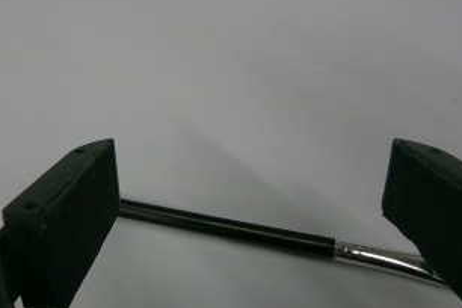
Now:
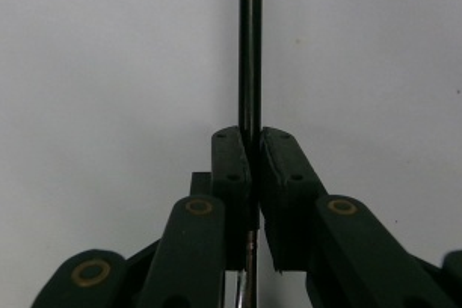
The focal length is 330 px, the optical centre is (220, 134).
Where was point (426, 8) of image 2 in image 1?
[409, 48]
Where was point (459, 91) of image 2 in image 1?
[455, 101]
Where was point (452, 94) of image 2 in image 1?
[450, 103]
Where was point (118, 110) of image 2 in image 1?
[177, 133]
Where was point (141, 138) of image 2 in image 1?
[196, 153]
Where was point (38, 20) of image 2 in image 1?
[117, 75]
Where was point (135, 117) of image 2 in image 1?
[191, 137]
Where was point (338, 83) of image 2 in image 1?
[355, 102]
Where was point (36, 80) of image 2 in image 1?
[112, 115]
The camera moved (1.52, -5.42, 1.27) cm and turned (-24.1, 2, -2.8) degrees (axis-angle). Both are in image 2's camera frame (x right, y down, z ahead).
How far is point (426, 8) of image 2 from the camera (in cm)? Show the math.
Match in image 1: (409, 48)
Lens distortion: small
Corrected for the turn = (409, 48) rotated by (24.1, -2, 2.8) degrees = (443, -114)
Shift in y = -114 - 8 = -122 px
Pixels from centre = -114 - 134 = -248 px
Depth = (focal length * move down - pixels from centre * move ahead) / shift = (330 * (-5.42) - (-248) * 1.27) / (-122) = (-1788.6 - (-314.96)) / (-122) = -1473.64 / (-122) = 12.1 cm
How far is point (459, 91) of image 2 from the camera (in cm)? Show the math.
Match in image 1: (455, 101)
Lens distortion: small
Corrected for the turn = (455, 101) rotated by (24.1, -2, 2.8) degrees = (473, -38)
Shift in y = -38 - 91 = -129 px
Pixels from centre = -38 - 134 = -172 px
Depth = (focal length * move down - pixels from centre * move ahead) / shift = (330 * (-5.42) - (-172) * 1.27) / (-129) = (-1788.6 - (-218.44)) / (-129) = -1570.16 / (-129) = 12.2 cm
